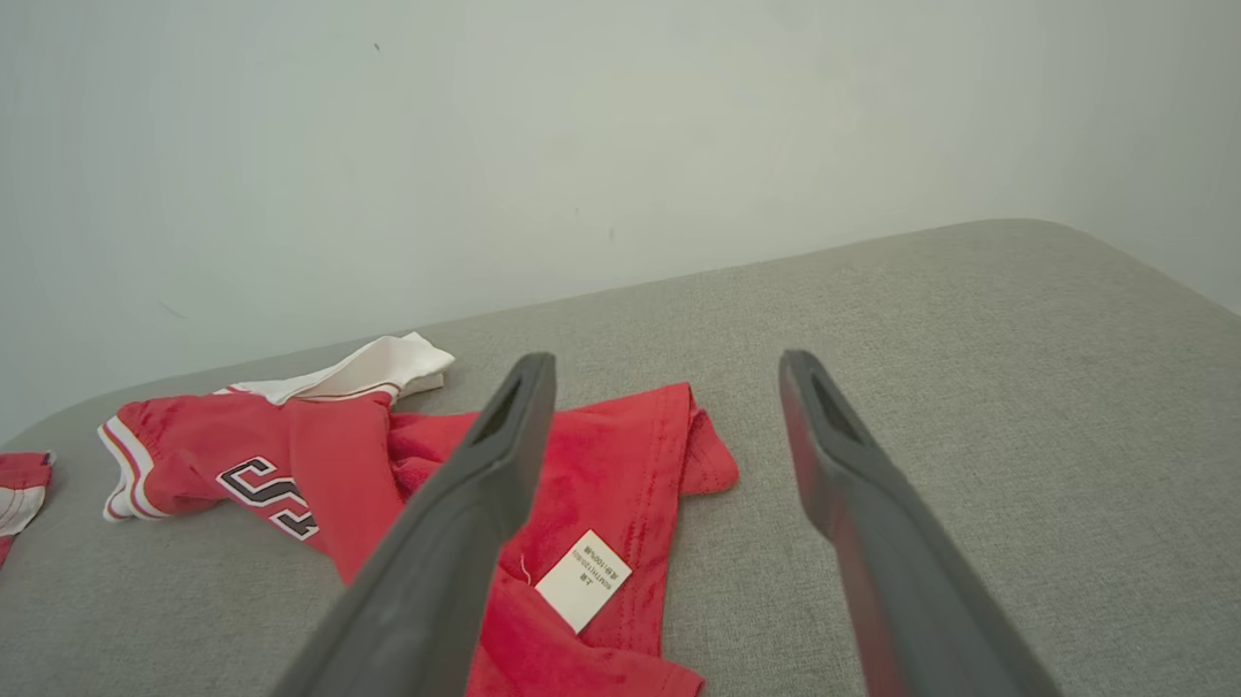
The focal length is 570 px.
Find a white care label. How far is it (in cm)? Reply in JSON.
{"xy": [580, 583], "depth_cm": 23.1}
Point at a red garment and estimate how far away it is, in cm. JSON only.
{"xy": [325, 462], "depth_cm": 27.4}
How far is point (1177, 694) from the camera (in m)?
0.183
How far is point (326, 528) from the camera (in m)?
0.250
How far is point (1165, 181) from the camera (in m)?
0.641
